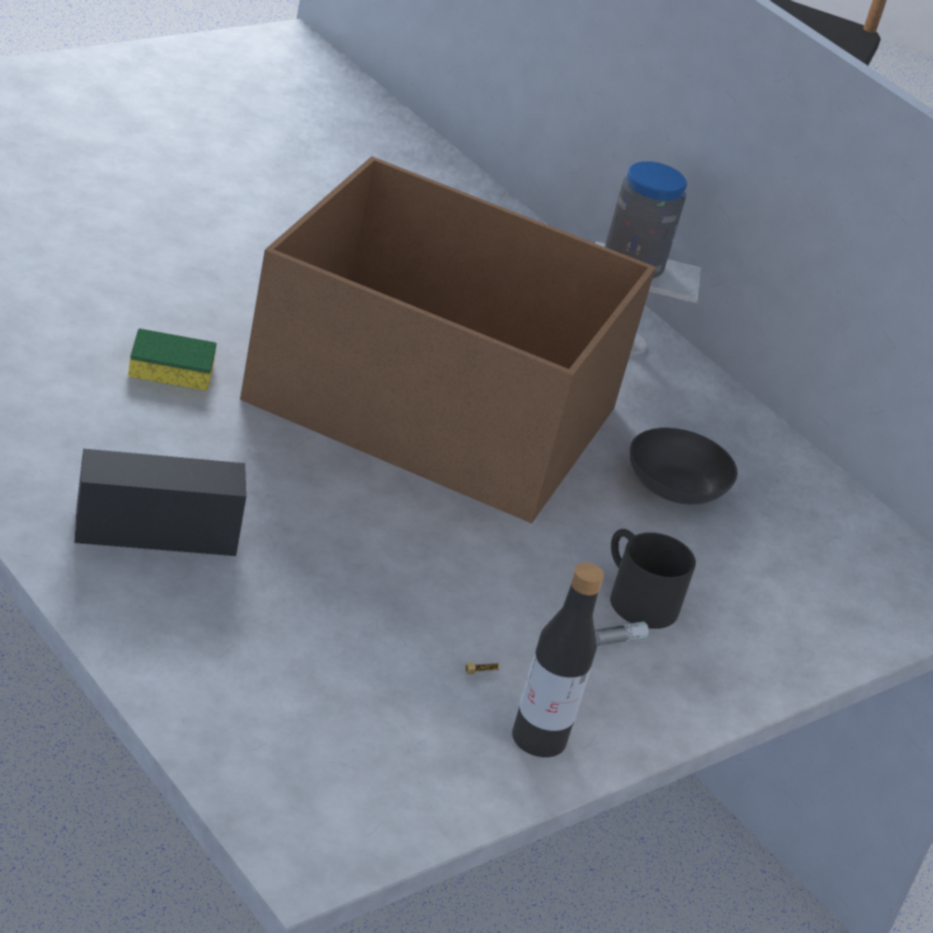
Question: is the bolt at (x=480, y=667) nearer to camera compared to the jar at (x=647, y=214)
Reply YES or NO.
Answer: YES

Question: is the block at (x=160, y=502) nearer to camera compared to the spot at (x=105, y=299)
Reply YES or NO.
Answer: YES

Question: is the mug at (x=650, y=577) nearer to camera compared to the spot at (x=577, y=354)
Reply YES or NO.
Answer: YES

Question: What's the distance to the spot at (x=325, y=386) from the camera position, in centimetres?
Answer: 257 cm

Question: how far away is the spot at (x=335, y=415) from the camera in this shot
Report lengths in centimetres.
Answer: 259 cm

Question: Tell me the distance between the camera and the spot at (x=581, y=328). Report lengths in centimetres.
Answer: 274 cm

